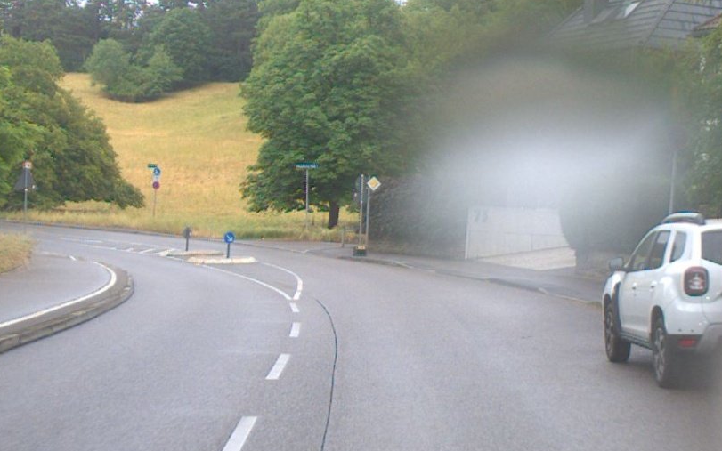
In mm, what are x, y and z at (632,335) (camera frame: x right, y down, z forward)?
(3075, 1189, 16197)

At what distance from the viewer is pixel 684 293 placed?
13846 millimetres

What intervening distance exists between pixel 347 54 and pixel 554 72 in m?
21.8

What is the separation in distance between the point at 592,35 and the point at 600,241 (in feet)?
66.4

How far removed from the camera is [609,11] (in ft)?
193

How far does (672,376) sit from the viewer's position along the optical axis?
46.4 feet

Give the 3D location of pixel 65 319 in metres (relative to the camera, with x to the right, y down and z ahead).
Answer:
(-4.31, 1.32, 21.16)

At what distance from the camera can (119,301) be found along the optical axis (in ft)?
91.0

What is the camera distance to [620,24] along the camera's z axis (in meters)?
55.9

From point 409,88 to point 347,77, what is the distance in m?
3.44

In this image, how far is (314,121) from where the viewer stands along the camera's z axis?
7698 cm

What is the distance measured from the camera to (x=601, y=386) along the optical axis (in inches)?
560

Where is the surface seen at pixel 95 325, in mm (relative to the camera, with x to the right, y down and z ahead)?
(-4069, 1464, 22220)

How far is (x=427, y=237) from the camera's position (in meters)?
55.4

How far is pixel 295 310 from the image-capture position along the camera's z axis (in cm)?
2681
